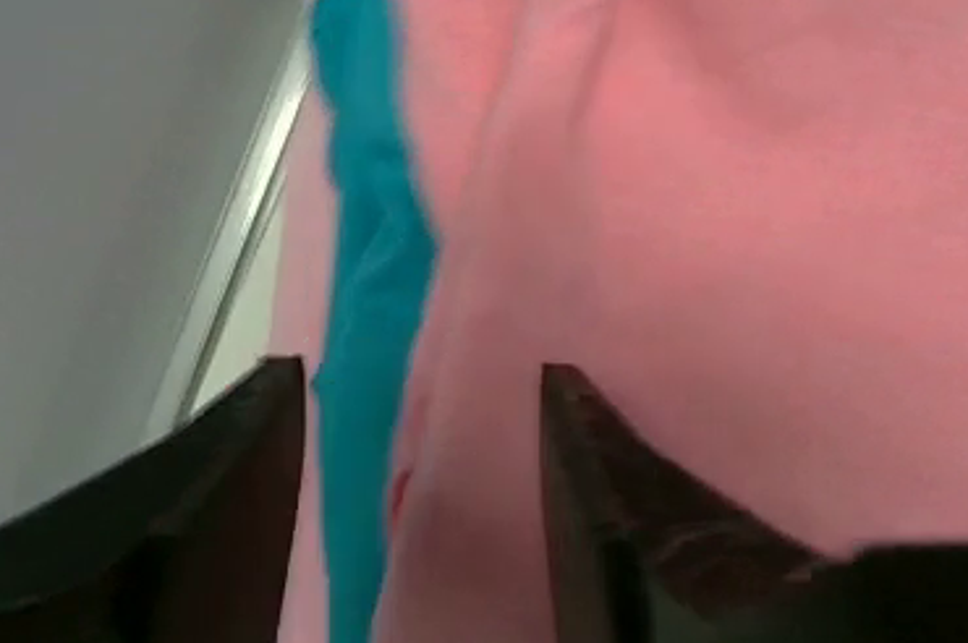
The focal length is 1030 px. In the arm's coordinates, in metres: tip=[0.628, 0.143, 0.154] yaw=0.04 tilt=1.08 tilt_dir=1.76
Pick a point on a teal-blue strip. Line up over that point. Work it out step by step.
Teal-blue strip: pixel (362, 233)
Spot straight below the gripper: (476, 394)
Offset right in the picture ≈ -0.032 m
Offset up in the picture ≈ 0.035 m
Picture right, in the arm's axes = (cos(yaw), sin(yaw)) = (cos(0.04), sin(0.04)) = (0.999, 0.040)
Picture up, in the arm's axes = (-sin(yaw), cos(yaw)) = (-0.040, 0.999)
Move = offset right * picture right + offset up * picture up = -0.032 * (0.999, 0.040) + 0.035 * (-0.040, 0.999) = (-0.033, 0.034) m
New position = tip + move = (0.628, 0.143) + (-0.033, 0.034) = (0.595, 0.177) m
Length of the move = sqrt((-0.033)^2 + 0.034^2) = 0.047 m
Lined up before the move (within 0.02 m)? 0.047 >= 0.02, so no
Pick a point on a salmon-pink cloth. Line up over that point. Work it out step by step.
Salmon-pink cloth: pixel (869, 152)
Spot straight below the gripper: (476, 394)
Offset right in the picture ≈ 0.069 m
Offset up in the picture ≈ 0.041 m
Picture right, in the arm's axes = (cos(yaw), sin(yaw)) = (cos(0.04), sin(0.04)) = (0.999, 0.040)
Picture up, in the arm's axes = (-sin(yaw), cos(yaw)) = (-0.040, 0.999)
Move = offset right * picture right + offset up * picture up = 0.069 * (0.999, 0.040) + 0.041 * (-0.040, 0.999) = (0.067, 0.044) m
New position = tip + move = (0.628, 0.143) + (0.067, 0.044) = (0.695, 0.187) m
Length of the move = sqrt(0.067^2 + 0.044^2) = 0.080 m
Lined up before the move (within 0.02 m)? 0.080 >= 0.02, so no
